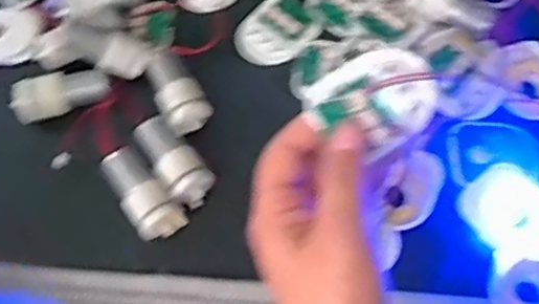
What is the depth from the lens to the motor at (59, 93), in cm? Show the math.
Opposite edges: (9, 105), (110, 81)
Actual size parallel to the image plane ≈ 7.4 cm
Size in the image = sqrt((110 - 9)^2 + (105 - 81)^2) = 104 px
Focal length ≈ 690 px
Distance = focal length * actual size / size in the image = 690 * 7.4 / 104 = 49.1 cm
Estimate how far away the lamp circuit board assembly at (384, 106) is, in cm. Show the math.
Opposite edges: (322, 127), (426, 61)
Actual size parallel to the image plane ≈ 5.9 cm
Size in the image = sqrt((426 - 322)^2 + (127 - 61)^2) = 123 px
Distance = focal length * actual size / size in the image = 690 * 5.9 / 123 = 33.1 cm
